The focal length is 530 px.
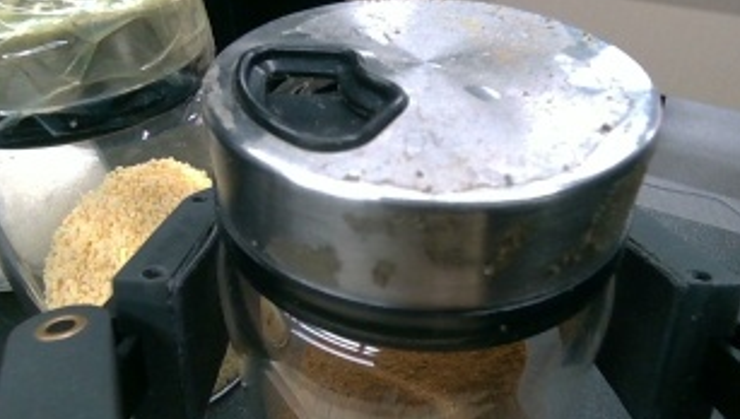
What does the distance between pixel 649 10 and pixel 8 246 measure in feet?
4.909

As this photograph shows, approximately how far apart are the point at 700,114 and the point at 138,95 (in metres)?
2.285

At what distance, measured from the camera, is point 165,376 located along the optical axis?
0.234ft

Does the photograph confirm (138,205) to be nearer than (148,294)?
No

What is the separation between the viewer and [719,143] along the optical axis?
1804 mm

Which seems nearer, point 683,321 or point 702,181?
point 683,321

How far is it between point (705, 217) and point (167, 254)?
1735 mm

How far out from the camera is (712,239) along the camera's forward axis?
0.197 meters

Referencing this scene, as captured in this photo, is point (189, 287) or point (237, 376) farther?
point (237, 376)

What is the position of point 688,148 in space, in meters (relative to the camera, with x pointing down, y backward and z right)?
(-0.210, -1.790, 1.077)

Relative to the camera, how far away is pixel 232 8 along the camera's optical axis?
122.7 centimetres

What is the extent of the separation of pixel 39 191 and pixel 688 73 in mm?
1531

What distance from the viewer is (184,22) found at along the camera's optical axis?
9.6cm

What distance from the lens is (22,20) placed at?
7.8 centimetres

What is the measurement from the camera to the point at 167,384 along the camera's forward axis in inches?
2.83

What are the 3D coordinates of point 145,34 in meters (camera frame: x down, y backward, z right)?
(-0.030, -0.088, -0.039)

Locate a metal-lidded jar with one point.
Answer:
(430, 184)

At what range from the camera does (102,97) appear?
0.286 feet
